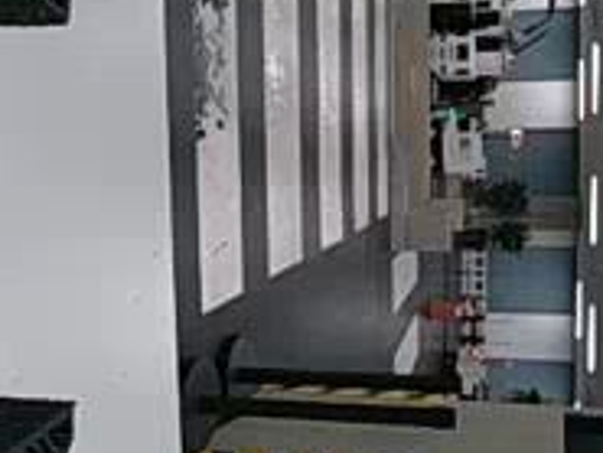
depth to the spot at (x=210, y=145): 2.6 m.
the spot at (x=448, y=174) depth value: 9.2 m.
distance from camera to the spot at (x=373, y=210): 5.6 m.
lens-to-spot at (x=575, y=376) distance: 10.5 m.
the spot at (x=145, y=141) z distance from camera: 0.6 m.
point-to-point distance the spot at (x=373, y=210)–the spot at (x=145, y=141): 5.1 m.
